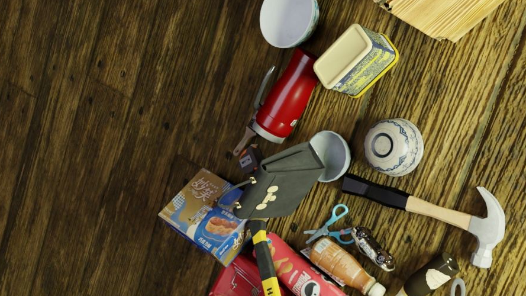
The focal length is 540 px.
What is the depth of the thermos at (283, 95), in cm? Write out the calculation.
Opposite edges: (315, 55), (263, 137)
Real size across the line of sight ≈ 20.8 cm
Size in pixels = √((315 − 263)² + (137 − 55)²) = 97 px
Distance from the camera = focal length × real size ÷ size in pixels = 540 × 20.8 ÷ 97 = 115.8 cm
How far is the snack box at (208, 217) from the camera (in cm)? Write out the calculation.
Opposite edges: (183, 186), (249, 239)
Real size across the line of sight ≈ 19.1 cm
Size in pixels = √((249 − 183)² + (239 − 186)²) = 85 px
Distance from the camera = focal length × real size ÷ size in pixels = 540 × 19.1 ÷ 85 = 121.3 cm
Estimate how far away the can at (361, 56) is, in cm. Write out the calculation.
Opposite edges: (383, 34), (328, 89)
Real size across the line of sight ≈ 15.3 cm
Size in pixels = √((383 − 328)² + (89 − 34)²) = 78 px
Distance from the camera = focal length × real size ÷ size in pixels = 540 × 15.3 ÷ 78 = 105.9 cm
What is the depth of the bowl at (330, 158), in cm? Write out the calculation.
Opposite edges: (324, 130), (335, 180)
Real size across the line of sight ≈ 10.6 cm
Size in pixels = √((335 − 324)² + (180 − 130)²) = 51 px
Distance from the camera = focal length × real size ÷ size in pixels = 540 × 10.6 ÷ 51 = 112.2 cm
